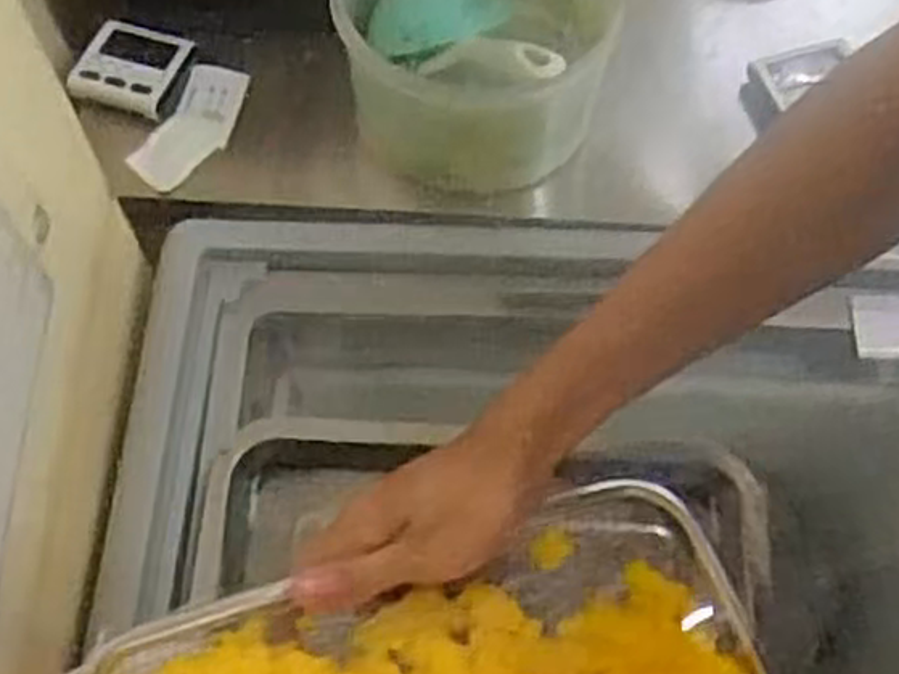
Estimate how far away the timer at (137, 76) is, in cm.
81.3
